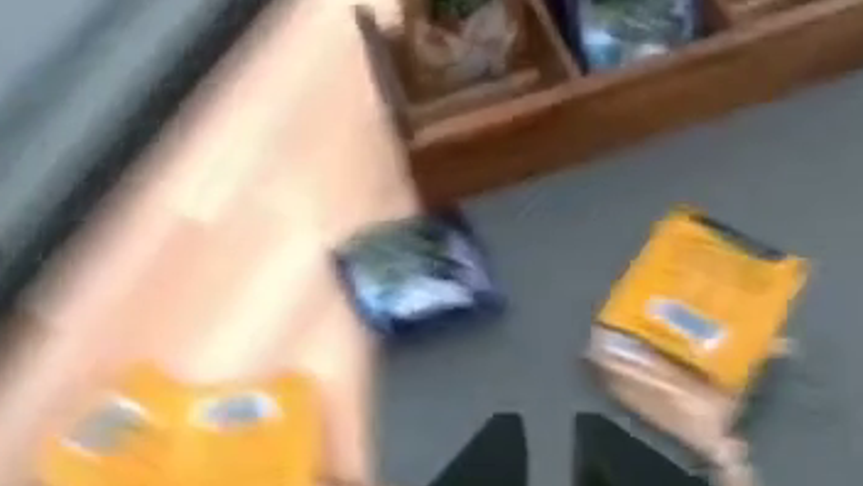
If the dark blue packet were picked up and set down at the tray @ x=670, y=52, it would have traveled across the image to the right.
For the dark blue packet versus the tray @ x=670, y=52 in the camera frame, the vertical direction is down.
